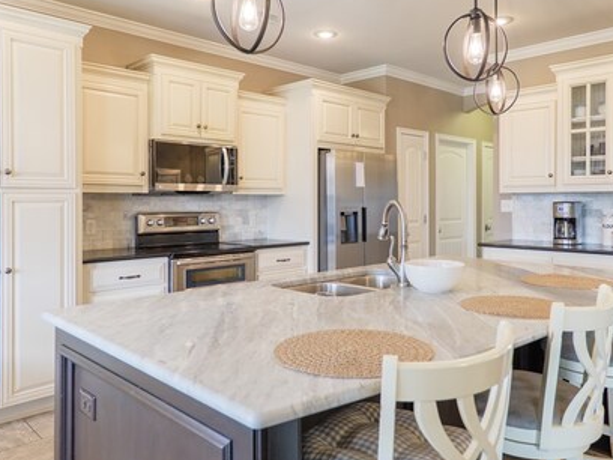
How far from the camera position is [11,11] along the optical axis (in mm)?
2879

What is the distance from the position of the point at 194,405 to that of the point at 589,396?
116 centimetres

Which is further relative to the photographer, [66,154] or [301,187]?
[301,187]

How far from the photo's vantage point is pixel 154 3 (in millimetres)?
3488

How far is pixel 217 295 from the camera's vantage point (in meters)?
2.05

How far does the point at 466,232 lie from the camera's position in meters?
6.06

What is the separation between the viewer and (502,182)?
439 cm

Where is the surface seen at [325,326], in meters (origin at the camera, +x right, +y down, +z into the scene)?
(0.06, 0.29, 1.54)

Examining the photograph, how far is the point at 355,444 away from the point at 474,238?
5.24 metres

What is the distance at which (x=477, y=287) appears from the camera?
7.11ft

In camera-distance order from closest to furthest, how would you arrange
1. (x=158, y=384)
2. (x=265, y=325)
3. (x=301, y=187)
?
1. (x=158, y=384)
2. (x=265, y=325)
3. (x=301, y=187)

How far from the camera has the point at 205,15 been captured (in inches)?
146

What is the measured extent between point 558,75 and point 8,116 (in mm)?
3857

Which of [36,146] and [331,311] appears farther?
[36,146]

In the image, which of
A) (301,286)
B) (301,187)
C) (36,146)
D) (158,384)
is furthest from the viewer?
(301,187)

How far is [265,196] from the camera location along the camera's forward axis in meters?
4.82

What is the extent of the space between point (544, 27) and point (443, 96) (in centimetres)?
188

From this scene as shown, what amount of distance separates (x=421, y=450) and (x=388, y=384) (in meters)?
0.44

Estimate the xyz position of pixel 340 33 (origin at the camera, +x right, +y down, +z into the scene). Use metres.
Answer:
(0.28, -1.60, 4.06)

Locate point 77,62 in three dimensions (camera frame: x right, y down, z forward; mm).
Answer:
(-1381, -1018, 3139)

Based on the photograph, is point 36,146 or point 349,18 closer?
point 36,146

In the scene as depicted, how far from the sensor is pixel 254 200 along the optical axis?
4.76 m

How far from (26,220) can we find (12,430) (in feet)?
3.76
